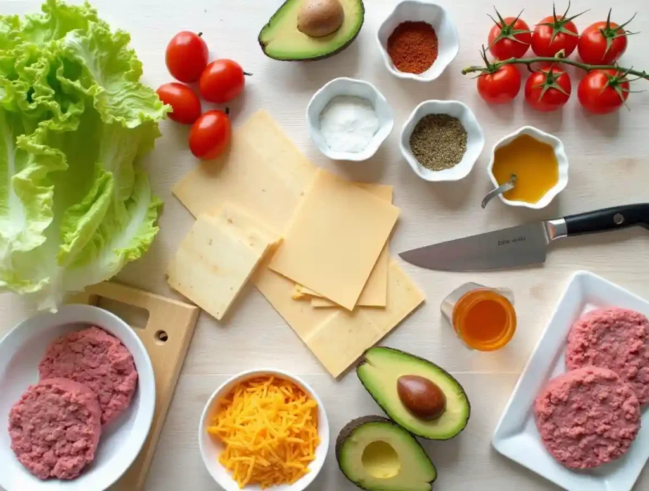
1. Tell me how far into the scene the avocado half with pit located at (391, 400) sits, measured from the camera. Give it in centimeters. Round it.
80 cm
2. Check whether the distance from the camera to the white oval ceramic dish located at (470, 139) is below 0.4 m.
No
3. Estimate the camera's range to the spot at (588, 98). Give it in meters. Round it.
0.82 m
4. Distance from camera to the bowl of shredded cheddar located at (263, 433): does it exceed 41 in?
No
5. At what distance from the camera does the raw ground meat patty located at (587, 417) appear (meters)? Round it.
0.80 m
